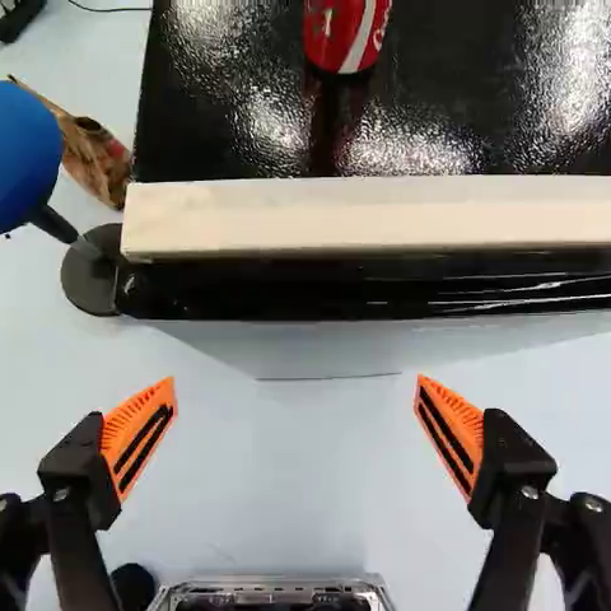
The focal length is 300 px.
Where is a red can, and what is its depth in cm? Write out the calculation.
Location: (344, 31)
Edge pixels: (304, 37), (383, 37)
Size in the image = 383 − 304 = 79 px
Real size ≈ 5.5 cm
Depth = focal length × real size ÷ size in the image = 300 × 5.5 ÷ 79 = 20.9 cm
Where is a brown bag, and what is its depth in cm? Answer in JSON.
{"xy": [94, 158], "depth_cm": 89.6}
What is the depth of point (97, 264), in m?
0.942
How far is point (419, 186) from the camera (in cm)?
20.1
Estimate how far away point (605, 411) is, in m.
0.948
